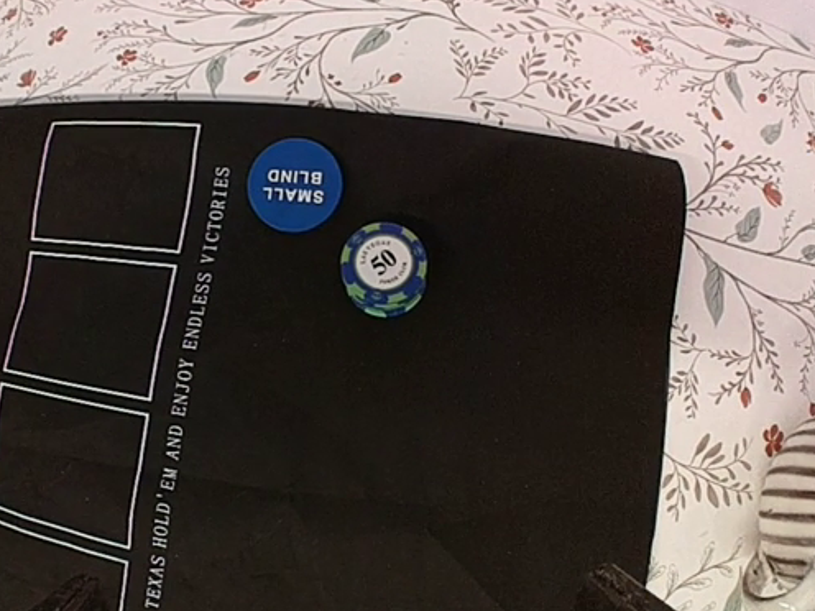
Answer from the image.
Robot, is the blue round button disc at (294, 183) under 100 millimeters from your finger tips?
no
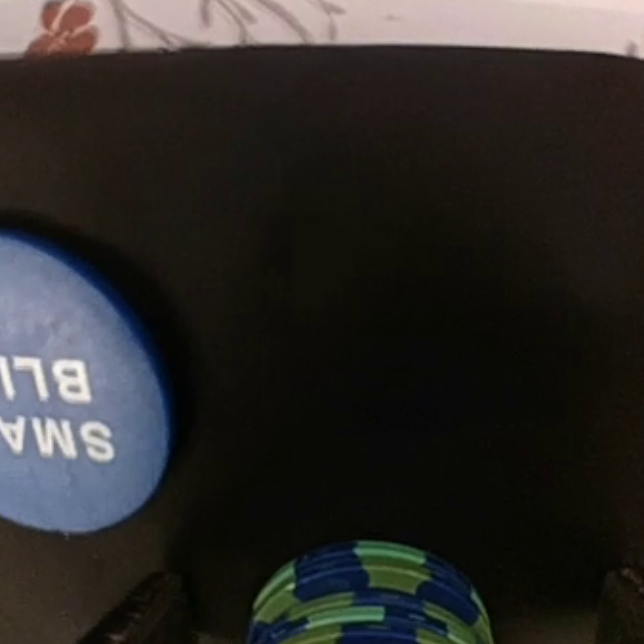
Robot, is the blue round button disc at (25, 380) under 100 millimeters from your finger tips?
yes
